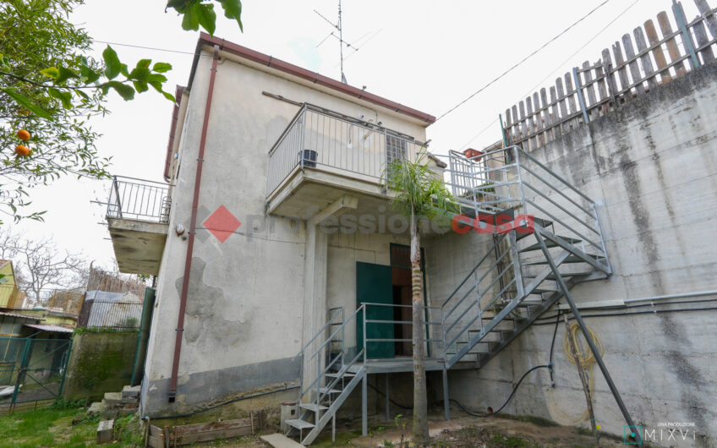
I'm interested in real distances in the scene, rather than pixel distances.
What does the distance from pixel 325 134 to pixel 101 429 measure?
7276 millimetres

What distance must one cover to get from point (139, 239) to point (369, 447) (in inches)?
245

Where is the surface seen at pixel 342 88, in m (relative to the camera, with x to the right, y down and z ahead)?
(-0.42, -3.68, 9.43)

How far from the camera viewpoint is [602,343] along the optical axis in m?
5.81

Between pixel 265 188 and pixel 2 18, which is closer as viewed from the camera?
pixel 2 18

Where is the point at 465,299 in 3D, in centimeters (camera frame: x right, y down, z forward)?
(256, 181, 832)

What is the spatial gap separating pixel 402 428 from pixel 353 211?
428cm

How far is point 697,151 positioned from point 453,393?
21.4 ft

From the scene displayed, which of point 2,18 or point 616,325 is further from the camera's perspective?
point 616,325

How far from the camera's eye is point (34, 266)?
83.9 feet

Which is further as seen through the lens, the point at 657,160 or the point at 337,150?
the point at 337,150

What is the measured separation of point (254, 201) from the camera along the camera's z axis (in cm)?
757

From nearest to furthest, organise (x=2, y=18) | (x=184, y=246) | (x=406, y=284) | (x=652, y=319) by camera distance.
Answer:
(x=2, y=18), (x=652, y=319), (x=184, y=246), (x=406, y=284)

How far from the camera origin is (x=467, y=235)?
8.62 m

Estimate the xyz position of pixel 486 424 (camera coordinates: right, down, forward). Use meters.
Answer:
(2.38, 3.73, 6.46)

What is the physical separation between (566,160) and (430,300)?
465cm

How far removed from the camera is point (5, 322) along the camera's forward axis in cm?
1573

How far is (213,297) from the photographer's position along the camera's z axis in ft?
21.8

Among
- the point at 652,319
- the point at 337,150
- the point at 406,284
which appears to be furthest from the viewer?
the point at 406,284

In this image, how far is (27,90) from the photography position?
373 cm

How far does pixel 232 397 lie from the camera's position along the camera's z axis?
637 cm

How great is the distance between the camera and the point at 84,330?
9805 millimetres

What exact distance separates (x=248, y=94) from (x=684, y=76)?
819 centimetres
